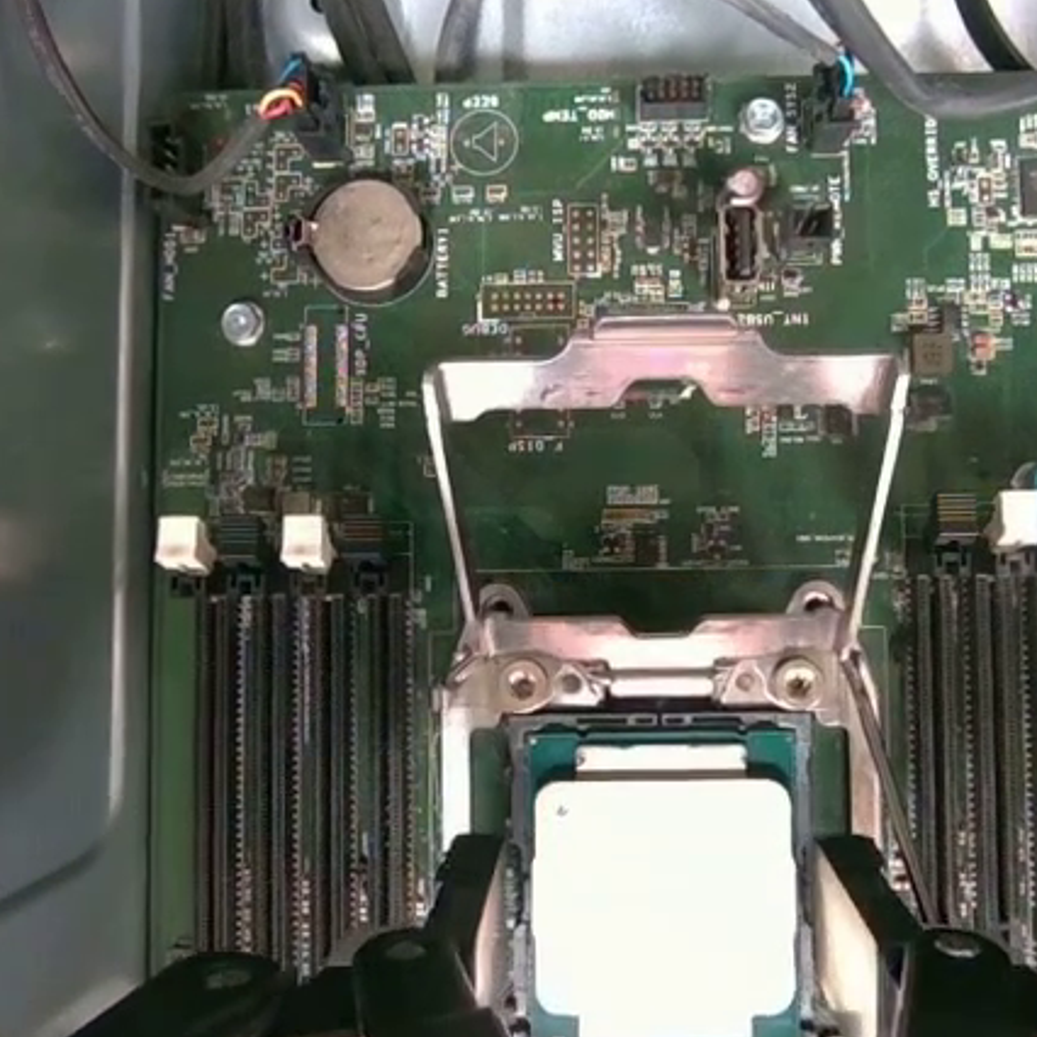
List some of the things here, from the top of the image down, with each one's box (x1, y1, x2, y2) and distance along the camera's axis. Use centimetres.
- black memory slot: [996, 574, 1037, 966], 16.4 cm
- black memory slot: [969, 574, 1005, 940], 16.5 cm
- black memory slot: [937, 574, 976, 927], 16.6 cm
- black memory slot: [903, 577, 947, 876], 16.5 cm
- black memory slot: [287, 592, 331, 976], 16.7 cm
- black memory slot: [324, 594, 368, 944], 16.7 cm
- black memory slot: [195, 594, 236, 949], 16.9 cm

